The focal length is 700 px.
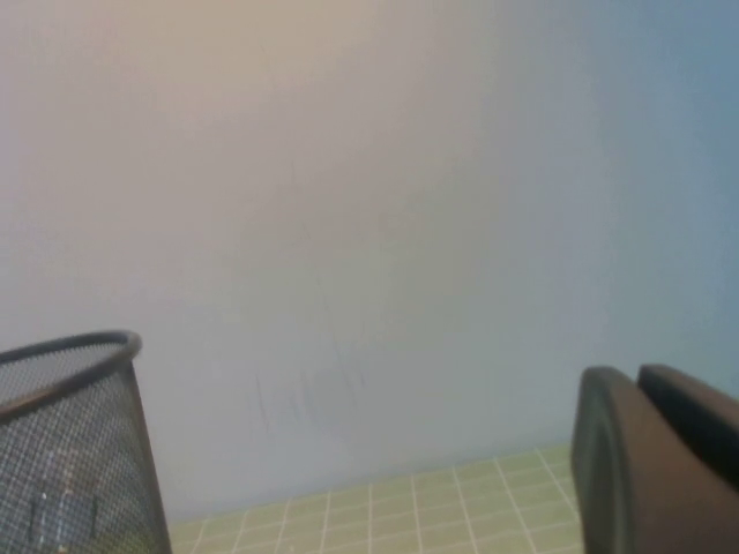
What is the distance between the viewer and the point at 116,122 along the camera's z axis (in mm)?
731

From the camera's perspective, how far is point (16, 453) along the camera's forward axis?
13.01 inches

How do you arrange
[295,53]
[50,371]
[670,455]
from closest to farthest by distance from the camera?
[670,455]
[50,371]
[295,53]

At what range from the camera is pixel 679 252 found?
28.80 inches

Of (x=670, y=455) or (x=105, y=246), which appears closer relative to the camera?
(x=670, y=455)

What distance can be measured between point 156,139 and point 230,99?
8.8cm

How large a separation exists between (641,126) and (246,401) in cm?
50.7

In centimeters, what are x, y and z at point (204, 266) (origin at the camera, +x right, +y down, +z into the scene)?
(-17.5, -2.8, 75.6)

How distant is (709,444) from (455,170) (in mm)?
649

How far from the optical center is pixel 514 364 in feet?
2.500

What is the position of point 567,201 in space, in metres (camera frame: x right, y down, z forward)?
(0.206, -0.094, 0.725)

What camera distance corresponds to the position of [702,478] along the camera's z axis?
81 millimetres

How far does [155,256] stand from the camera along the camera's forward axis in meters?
0.757

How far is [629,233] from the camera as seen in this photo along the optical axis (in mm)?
730

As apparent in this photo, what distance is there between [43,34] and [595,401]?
762 millimetres

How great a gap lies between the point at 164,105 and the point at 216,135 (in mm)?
60

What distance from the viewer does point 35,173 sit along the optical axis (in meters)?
0.747

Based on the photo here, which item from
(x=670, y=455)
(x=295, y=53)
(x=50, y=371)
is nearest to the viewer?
(x=670, y=455)

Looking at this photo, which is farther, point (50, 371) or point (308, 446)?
point (308, 446)

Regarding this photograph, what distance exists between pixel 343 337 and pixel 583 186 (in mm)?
297

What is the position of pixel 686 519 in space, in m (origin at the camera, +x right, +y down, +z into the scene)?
(0.032, 0.023, 0.071)

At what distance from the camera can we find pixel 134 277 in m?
0.763

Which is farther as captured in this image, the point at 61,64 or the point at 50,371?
the point at 61,64
